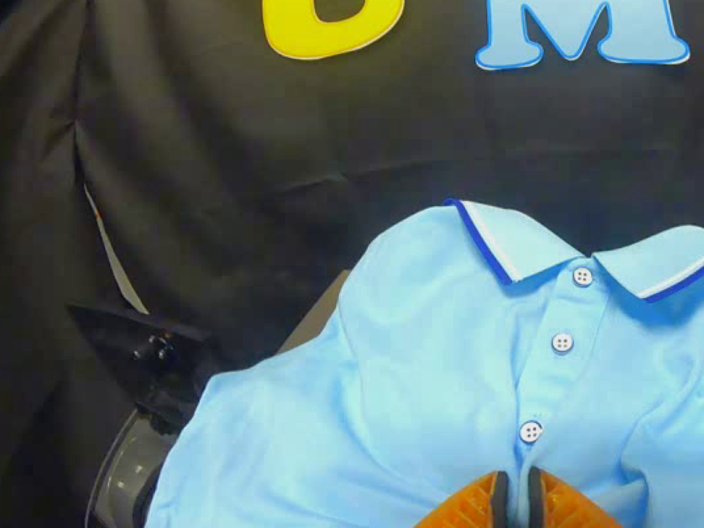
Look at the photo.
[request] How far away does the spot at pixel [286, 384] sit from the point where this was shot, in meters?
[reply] 0.200 meters
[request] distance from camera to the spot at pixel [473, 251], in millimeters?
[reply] 233 millimeters
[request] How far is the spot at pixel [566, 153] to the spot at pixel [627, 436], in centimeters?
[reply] 67.7 centimeters
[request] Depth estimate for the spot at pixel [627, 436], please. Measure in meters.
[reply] 0.125 meters
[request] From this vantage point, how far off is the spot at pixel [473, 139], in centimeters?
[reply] 73.5 centimeters
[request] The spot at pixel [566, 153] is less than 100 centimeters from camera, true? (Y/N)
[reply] Y
